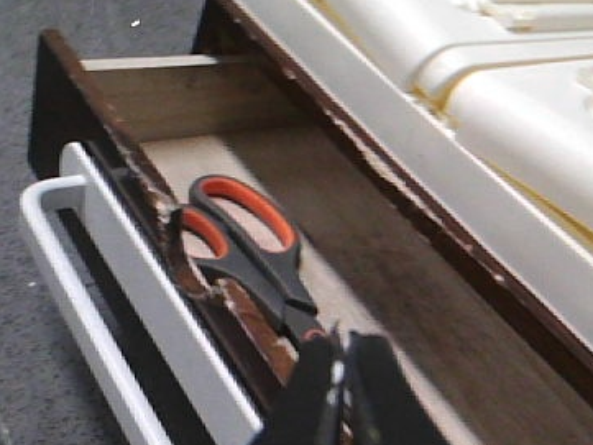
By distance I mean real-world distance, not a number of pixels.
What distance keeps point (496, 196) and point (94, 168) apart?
16.7 cm

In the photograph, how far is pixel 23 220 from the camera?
327 mm

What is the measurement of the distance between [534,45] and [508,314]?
0.118 m

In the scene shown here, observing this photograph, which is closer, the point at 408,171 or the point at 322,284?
the point at 408,171

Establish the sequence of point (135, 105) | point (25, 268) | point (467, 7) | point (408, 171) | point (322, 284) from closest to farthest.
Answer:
point (408, 171)
point (467, 7)
point (322, 284)
point (135, 105)
point (25, 268)

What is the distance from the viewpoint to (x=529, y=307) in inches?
11.37

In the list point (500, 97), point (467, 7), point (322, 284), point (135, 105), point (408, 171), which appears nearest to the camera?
point (500, 97)

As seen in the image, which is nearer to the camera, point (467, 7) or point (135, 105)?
point (467, 7)

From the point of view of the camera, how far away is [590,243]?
272mm

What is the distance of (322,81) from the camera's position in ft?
1.198

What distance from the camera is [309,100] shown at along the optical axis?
1.191 feet

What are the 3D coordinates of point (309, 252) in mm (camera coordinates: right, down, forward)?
(7, 15, 410)

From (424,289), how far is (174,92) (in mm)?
168

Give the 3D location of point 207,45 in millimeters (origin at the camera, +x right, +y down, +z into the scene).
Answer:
(-48, -96, 435)

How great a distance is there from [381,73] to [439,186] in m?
0.056

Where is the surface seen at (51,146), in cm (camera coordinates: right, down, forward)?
(-11.6, -3.6, 39.1)

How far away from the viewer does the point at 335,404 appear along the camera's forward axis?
9.4cm

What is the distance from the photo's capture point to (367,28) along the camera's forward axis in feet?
1.099

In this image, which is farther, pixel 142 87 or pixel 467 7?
pixel 142 87

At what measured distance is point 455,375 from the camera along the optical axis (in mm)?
371

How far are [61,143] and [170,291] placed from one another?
4.65 inches

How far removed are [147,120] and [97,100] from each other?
8.8 cm

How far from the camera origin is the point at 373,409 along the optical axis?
0.091 meters
